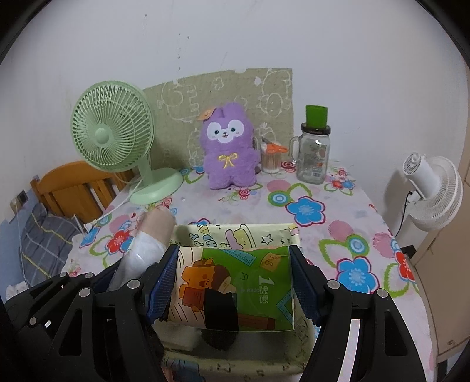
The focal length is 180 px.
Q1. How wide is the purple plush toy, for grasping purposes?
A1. 11.9 cm

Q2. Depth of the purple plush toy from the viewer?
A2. 41.0 cm

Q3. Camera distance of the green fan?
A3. 27.2 cm

